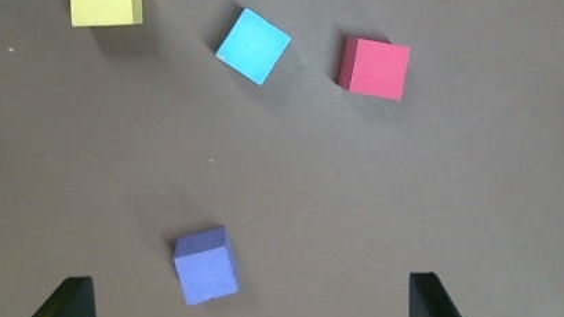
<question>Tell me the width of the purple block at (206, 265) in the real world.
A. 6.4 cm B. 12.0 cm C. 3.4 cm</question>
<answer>A.</answer>
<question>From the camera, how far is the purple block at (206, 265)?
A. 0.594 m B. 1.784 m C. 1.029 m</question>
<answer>A.</answer>
